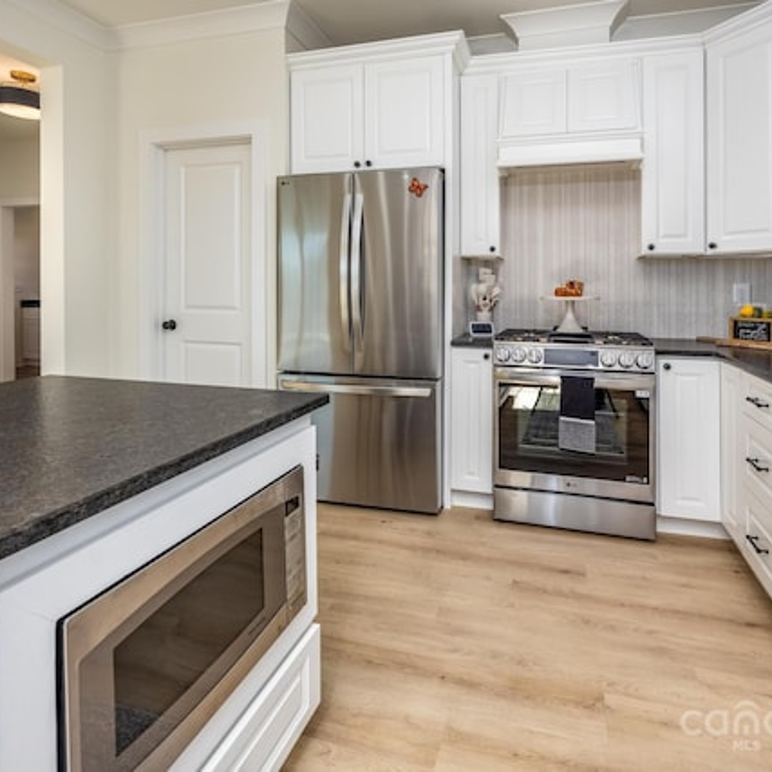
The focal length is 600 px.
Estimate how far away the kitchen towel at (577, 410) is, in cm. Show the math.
Endpoints: (577, 375), (577, 452)
Physical size ≈ 37.8 cm
Size in pixels = 452 - 375 = 77 px
Depth = focal length * physical size / size in pixels = 600 * 37.8 / 77 = 294.5 cm
